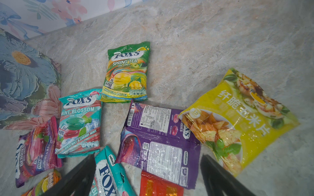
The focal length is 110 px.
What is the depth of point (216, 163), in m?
0.079
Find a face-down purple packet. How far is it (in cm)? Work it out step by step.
Pixel: (161, 140)
Edge pixels: (120, 138), (200, 152)
Size in the image = sqrt((200 - 120)^2 + (152 - 138)^2) = 81 px
Physical size ≈ 16.6 cm
Distance from the camera = focal length * physical size / size in the image = 110 * 16.6 / 81 = 22.5 cm
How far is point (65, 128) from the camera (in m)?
0.281
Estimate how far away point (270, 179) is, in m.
0.177
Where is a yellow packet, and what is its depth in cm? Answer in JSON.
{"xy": [238, 119], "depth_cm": 18.8}
